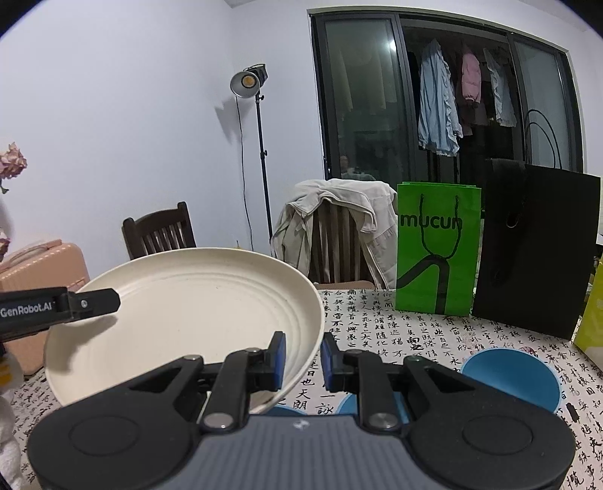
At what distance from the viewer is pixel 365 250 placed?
1259 mm

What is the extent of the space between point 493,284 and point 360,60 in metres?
1.984

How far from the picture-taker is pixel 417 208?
0.512 meters

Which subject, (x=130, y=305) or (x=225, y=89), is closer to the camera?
(x=130, y=305)

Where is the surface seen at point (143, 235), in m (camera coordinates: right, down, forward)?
(-0.623, -0.145, 0.963)

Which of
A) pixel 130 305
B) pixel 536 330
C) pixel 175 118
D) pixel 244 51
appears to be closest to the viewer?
pixel 130 305

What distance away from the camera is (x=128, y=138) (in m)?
0.867

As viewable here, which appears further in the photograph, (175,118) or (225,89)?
(225,89)

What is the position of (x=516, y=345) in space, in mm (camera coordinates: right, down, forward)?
(411, 141, 409)

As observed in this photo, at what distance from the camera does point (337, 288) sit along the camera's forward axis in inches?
50.61

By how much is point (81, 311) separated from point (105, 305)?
0.75 inches

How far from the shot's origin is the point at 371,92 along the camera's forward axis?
172.7 centimetres

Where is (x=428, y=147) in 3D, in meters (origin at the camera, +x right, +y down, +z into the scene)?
(1.216, -1.199, 2.320)

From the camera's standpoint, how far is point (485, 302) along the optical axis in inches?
19.87

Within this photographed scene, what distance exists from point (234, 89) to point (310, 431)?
6.009ft

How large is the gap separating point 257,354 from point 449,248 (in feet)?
1.703

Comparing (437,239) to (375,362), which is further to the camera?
(437,239)

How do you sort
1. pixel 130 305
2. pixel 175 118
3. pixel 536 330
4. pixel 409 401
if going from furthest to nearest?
1. pixel 175 118
2. pixel 536 330
3. pixel 130 305
4. pixel 409 401

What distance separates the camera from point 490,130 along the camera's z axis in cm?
217.3

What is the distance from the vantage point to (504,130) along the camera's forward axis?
2.125 metres

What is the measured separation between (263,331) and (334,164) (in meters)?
1.948

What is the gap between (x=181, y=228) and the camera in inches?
48.57

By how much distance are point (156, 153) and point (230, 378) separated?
1.297m
